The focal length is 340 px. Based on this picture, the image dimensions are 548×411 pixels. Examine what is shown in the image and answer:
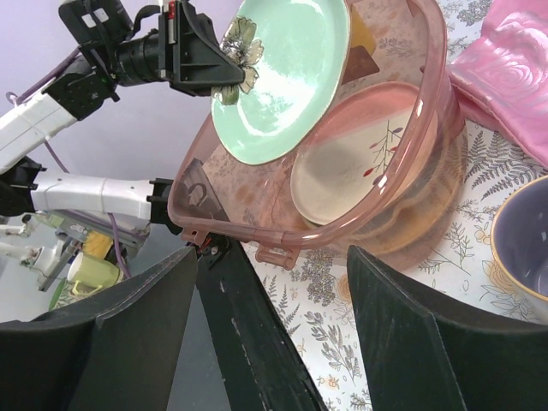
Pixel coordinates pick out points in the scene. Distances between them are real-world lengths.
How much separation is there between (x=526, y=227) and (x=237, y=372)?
40.2 centimetres

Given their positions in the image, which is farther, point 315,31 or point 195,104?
point 195,104

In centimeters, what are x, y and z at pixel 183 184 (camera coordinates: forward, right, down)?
(55.4, -14.9, -4.1)

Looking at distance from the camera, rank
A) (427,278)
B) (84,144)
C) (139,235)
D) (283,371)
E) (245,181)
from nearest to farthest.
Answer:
(427,278) → (283,371) → (245,181) → (84,144) → (139,235)

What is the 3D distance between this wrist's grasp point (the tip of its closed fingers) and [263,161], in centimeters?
19.8

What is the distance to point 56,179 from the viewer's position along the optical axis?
580 millimetres

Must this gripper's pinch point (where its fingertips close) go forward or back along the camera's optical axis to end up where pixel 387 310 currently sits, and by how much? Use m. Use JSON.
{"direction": "back", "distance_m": 0.054}

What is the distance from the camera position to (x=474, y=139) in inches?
15.34

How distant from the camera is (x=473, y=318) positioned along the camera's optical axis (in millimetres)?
69

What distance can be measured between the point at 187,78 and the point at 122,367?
389mm

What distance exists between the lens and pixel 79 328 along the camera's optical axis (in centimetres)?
6.0

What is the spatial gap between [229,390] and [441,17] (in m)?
0.508

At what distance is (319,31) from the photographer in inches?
12.35

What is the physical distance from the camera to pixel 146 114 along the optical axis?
854 millimetres

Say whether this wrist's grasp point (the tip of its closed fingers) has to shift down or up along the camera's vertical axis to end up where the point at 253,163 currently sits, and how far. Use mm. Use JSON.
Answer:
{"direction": "up", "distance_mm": 66}

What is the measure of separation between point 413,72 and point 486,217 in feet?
0.902

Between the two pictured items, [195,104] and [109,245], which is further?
[109,245]

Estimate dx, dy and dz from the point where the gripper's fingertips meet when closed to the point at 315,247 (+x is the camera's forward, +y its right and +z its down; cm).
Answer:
(12.6, 3.5, 1.2)

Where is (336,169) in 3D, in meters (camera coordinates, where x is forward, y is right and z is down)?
(0.436, 0.080, -0.051)

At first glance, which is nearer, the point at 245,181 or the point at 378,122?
the point at 378,122

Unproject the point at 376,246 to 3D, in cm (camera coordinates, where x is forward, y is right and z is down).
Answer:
(38.2, 11.6, 4.2)

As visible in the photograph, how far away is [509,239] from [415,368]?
195 mm

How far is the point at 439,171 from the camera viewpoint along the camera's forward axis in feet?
1.165

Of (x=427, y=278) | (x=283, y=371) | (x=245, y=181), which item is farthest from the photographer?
(x=245, y=181)

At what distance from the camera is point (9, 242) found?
1.389 meters

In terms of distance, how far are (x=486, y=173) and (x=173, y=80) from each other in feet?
1.224

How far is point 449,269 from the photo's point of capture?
34.3cm
